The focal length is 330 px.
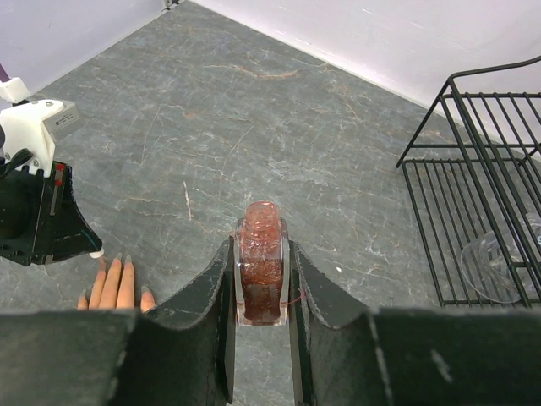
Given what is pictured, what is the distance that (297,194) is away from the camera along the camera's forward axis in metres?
0.484

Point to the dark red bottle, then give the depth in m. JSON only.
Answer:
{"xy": [260, 262], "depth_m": 0.115}

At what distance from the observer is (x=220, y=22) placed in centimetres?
70.7

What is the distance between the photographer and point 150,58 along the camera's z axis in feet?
2.096

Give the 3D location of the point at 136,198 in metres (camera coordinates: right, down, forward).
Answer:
(-0.191, -0.008, 0.476)

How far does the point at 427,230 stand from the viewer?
45.5cm

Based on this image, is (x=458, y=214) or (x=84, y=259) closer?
(x=84, y=259)

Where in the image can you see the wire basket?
[456,162]

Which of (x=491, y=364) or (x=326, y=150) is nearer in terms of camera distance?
(x=491, y=364)

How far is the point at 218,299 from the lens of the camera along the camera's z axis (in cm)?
8.8

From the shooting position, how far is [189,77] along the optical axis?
61.3 centimetres

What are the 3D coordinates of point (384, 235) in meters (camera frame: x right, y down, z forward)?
(0.158, 0.044, 0.452)

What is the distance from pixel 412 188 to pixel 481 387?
503 millimetres

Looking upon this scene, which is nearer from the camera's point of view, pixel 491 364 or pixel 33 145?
pixel 491 364

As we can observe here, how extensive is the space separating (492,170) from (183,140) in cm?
42.0

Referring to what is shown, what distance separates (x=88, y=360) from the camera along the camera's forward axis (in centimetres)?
3.0

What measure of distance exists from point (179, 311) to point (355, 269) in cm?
37.8

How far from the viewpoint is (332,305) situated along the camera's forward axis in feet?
0.273

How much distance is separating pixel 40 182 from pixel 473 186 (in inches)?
21.73
